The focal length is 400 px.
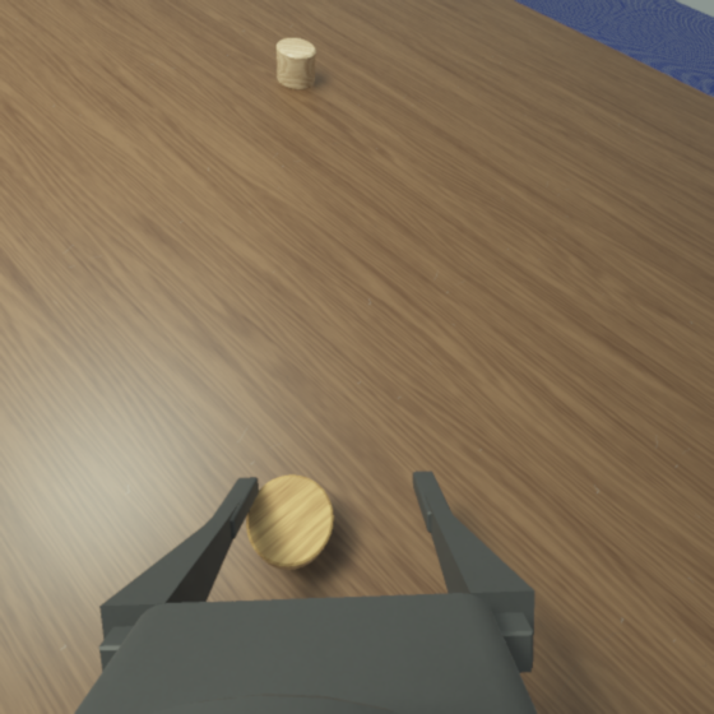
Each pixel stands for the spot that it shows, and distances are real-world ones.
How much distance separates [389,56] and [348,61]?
0.050 m

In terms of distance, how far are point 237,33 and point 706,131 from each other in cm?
50.9

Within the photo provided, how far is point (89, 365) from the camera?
0.679 ft

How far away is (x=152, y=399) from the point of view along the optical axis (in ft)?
0.663

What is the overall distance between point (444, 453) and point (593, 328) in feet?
0.473

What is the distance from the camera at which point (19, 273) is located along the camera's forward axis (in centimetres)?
22.9

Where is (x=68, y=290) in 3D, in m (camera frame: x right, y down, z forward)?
(-0.163, -0.038, 0.228)

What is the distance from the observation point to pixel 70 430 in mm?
189

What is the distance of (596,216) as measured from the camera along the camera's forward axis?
0.332m

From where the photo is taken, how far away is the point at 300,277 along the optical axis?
25.6 centimetres

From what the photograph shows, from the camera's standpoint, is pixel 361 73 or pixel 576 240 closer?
pixel 576 240

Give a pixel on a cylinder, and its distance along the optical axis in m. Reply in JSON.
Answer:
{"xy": [290, 522], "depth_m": 0.161}

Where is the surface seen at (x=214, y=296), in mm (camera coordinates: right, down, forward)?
(-84, -36, 239)

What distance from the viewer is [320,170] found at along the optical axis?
0.314m

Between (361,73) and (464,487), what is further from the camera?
(361,73)

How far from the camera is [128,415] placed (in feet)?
0.645

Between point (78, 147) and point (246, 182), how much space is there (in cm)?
12.2

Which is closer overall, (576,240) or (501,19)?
(576,240)
